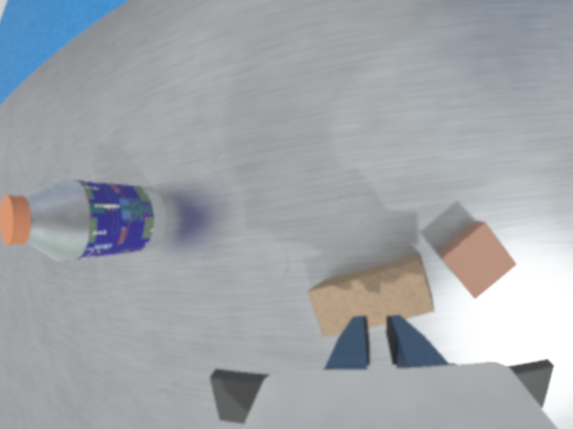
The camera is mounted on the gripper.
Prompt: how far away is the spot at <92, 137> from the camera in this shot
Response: 0.316 m.

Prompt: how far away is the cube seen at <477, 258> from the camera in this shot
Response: 0.153 m.

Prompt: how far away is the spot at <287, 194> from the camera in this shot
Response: 0.227 m.

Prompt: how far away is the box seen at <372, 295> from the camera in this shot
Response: 0.172 m.

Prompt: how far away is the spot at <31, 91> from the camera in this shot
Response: 0.400 m.

